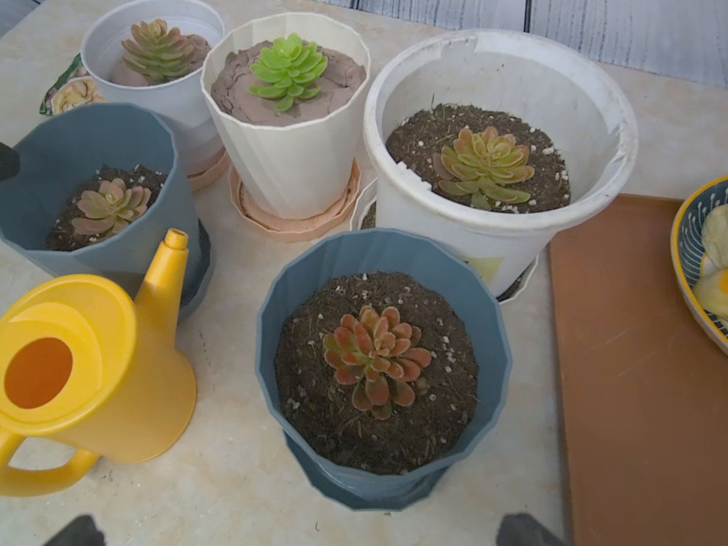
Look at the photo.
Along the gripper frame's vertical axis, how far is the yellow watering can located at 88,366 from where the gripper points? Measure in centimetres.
down by 5.3 centimetres
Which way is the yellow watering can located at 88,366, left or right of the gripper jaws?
left
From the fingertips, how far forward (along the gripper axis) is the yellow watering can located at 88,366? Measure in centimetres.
12.7 centimetres
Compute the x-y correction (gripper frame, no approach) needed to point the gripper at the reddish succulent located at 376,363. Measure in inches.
right by 1.6 inches; down by 2.3 inches
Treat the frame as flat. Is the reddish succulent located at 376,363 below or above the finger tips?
above
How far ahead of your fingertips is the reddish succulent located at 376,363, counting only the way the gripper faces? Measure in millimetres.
136 millimetres
